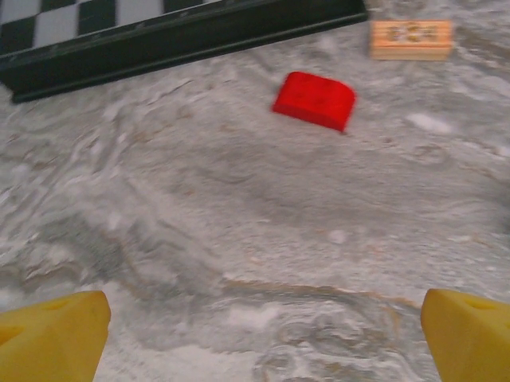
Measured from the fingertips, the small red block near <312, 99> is 7.3 inches away.
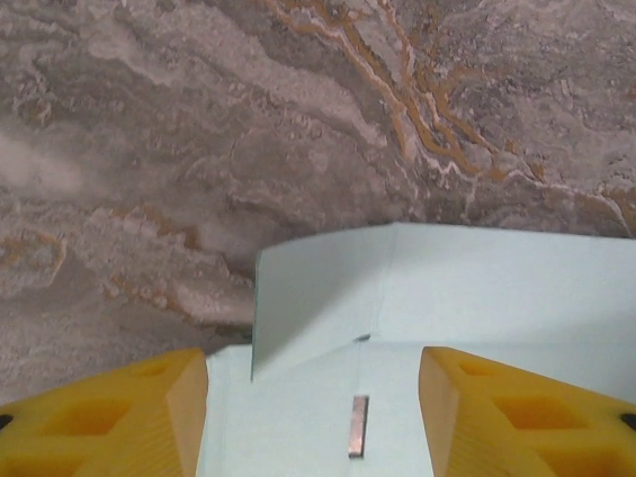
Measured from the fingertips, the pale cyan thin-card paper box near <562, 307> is 4.0 inches away.
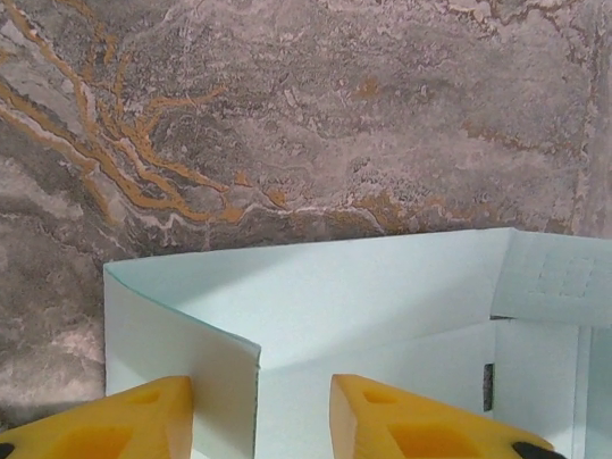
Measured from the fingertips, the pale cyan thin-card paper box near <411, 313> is 3.3 inches away.
